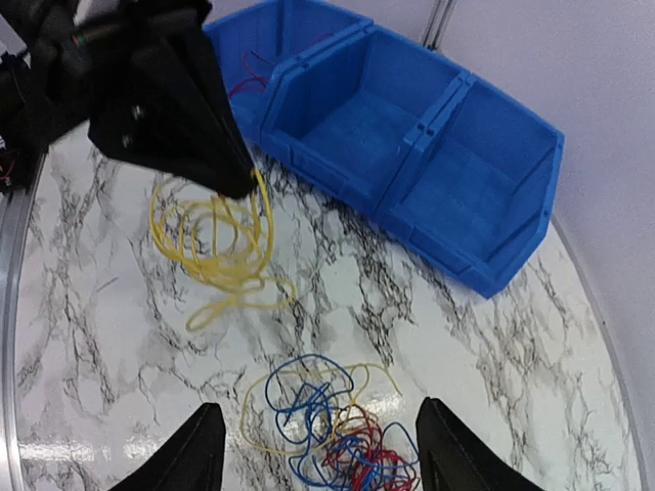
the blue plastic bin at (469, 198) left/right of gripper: Right.
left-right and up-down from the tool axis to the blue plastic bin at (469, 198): Right by 0.198 m; down by 0.050 m.
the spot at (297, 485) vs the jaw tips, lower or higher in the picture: Lower.
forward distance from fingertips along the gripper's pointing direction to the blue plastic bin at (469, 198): 0.352 m.
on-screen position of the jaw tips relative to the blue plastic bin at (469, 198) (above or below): Below.
